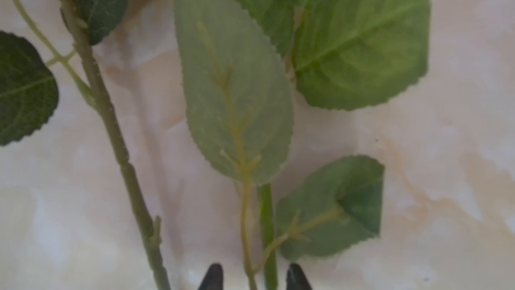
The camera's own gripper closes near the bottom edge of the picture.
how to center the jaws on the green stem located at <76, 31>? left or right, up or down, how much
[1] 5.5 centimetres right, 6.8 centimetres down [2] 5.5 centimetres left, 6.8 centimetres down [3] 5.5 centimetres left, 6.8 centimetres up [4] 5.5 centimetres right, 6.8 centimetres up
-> 3
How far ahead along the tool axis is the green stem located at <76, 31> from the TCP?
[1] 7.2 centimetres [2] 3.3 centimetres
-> 2
